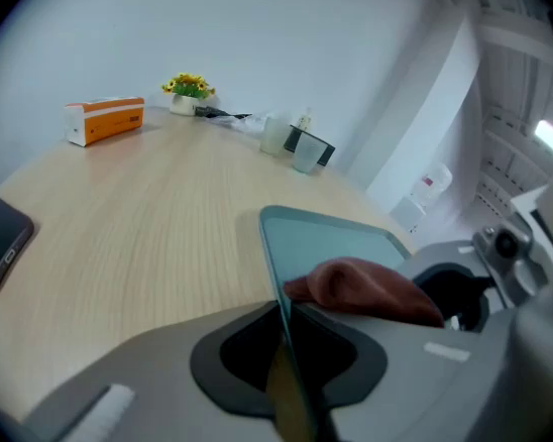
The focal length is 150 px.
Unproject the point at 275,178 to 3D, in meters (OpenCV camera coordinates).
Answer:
(-0.001, -0.089, 0.310)

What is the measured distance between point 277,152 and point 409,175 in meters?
1.227

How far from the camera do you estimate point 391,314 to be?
0.073m

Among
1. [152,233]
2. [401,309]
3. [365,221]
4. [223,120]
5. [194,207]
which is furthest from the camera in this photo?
[223,120]

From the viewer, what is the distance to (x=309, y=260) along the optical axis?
16.0 centimetres

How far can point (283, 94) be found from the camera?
69.3 centimetres

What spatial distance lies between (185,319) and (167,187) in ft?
0.504

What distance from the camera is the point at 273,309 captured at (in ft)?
0.308

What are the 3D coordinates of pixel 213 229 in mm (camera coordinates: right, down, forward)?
(-62, 8, 145)

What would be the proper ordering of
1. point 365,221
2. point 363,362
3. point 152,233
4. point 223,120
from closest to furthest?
point 363,362
point 152,233
point 365,221
point 223,120

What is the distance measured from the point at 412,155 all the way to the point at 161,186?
56.18 inches

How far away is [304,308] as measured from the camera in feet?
0.309

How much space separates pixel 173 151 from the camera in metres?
0.235

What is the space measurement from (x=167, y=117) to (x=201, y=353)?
651 millimetres

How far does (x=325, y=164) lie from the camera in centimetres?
67.5

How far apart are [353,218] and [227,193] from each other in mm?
270

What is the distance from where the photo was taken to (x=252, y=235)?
15.9cm

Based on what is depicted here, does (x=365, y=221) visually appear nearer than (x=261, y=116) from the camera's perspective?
Yes

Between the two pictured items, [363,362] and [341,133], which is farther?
[341,133]

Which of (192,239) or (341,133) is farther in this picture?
(341,133)

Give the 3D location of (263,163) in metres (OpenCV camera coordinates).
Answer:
(-0.030, -0.136, 0.351)

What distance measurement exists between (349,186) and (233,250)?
58.8cm

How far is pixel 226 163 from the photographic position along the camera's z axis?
27.3 centimetres
